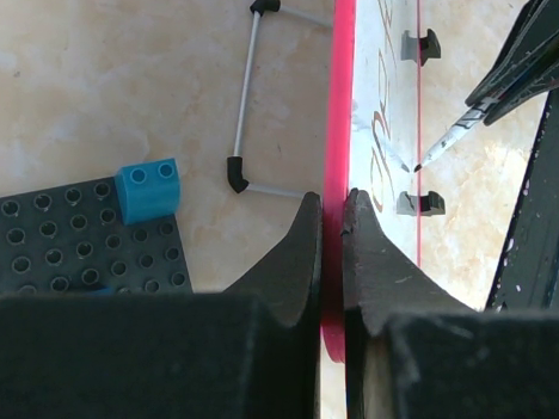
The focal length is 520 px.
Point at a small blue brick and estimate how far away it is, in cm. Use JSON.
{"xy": [147, 182], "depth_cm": 29.8}
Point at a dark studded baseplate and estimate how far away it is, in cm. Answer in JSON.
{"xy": [42, 241], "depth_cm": 29.1}
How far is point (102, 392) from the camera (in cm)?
3.1
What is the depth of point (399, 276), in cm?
8.9
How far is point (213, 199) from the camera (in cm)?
35.5
